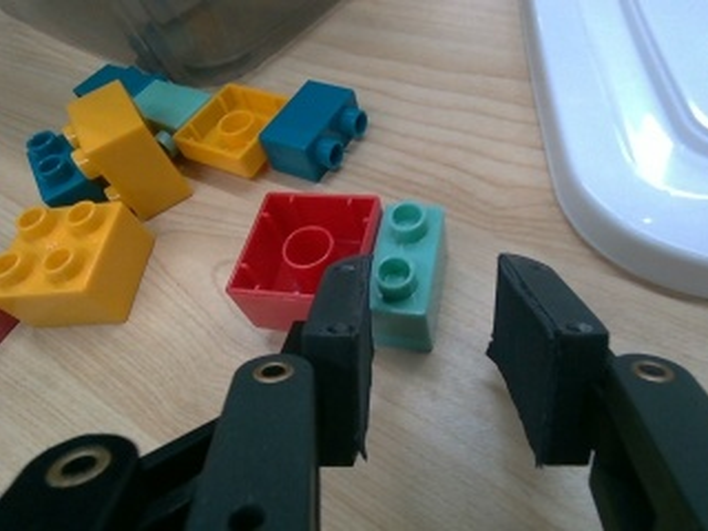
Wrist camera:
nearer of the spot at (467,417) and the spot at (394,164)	the spot at (467,417)
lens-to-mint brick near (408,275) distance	10 centimeters
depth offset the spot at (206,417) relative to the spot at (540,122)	-3 centimeters
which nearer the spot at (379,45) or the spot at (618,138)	the spot at (618,138)
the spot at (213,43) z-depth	19 centimeters
